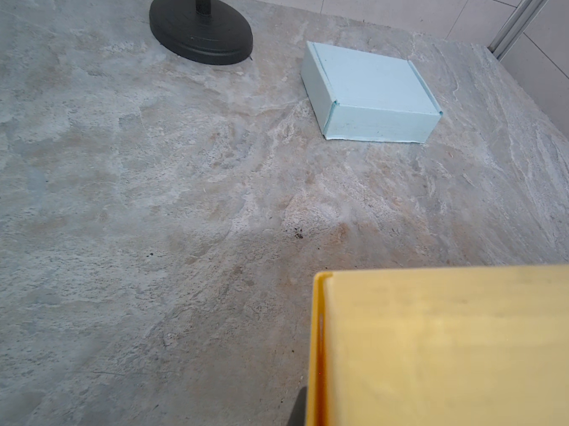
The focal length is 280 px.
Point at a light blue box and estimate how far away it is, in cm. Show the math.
Location: (371, 97)
Endpoints: (305, 87), (441, 114)
Apparent size = √((441 - 305)² + (114 - 87)²) = 139 px
Actual size ≈ 17.2 cm
Depth = focal length · actual size / apparent size = 280 · 17.2 / 139 = 34.6 cm
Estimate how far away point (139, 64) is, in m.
0.29
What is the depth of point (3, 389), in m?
0.15
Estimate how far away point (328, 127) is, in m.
0.32
